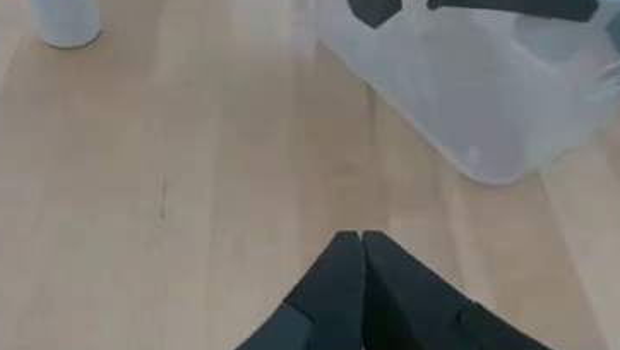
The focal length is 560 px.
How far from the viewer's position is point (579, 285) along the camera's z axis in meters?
0.28

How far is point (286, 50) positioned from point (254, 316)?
8.00 inches

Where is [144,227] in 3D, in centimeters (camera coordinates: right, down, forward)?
(-8.7, 2.7, 29.2)

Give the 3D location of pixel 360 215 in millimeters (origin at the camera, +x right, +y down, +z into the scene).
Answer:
(27, 22, 305)

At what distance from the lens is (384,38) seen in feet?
1.15

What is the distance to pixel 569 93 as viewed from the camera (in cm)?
29.1

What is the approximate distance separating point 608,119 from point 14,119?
37.6 cm

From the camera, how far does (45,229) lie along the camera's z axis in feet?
0.95

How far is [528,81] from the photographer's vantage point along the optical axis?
0.29 meters

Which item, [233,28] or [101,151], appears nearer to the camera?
[101,151]

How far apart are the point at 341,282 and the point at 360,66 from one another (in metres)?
0.30

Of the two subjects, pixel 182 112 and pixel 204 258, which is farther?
pixel 182 112

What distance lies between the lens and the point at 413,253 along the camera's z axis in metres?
0.29

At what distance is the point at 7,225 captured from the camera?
0.29m

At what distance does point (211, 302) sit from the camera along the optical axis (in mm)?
266

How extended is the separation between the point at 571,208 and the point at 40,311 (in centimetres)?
28.3

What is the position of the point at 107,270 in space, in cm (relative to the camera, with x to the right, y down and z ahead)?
(-10.0, 4.7, 27.4)

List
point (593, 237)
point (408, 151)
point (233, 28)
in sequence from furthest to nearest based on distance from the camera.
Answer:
point (233, 28)
point (408, 151)
point (593, 237)

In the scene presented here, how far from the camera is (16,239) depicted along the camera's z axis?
11.13 inches

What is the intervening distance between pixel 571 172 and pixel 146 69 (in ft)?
0.91

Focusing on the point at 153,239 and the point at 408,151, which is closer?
the point at 153,239

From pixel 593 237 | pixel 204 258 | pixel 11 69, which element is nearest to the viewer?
pixel 204 258

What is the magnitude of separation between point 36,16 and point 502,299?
33.5 cm
